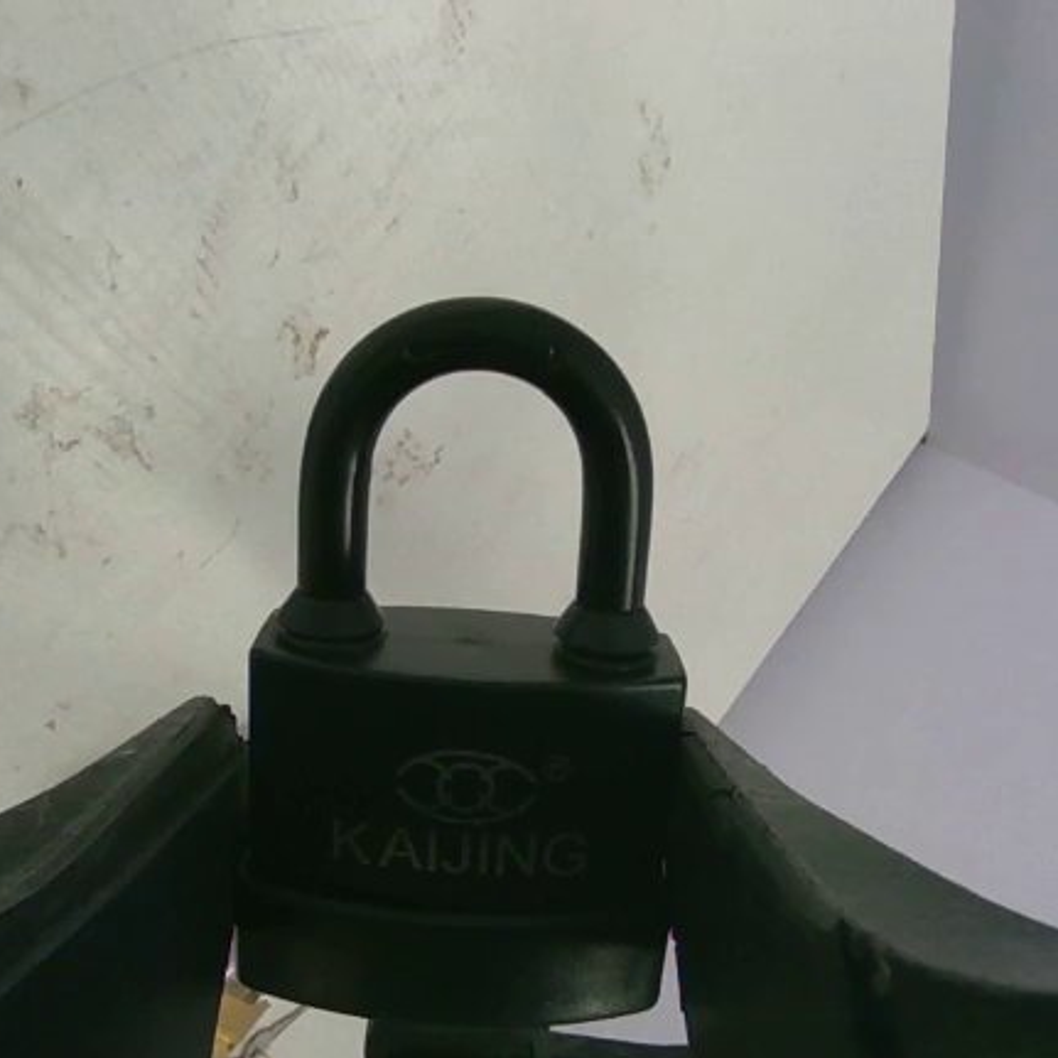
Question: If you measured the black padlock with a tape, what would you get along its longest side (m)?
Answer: about 0.084 m

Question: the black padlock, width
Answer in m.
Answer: about 0.050 m

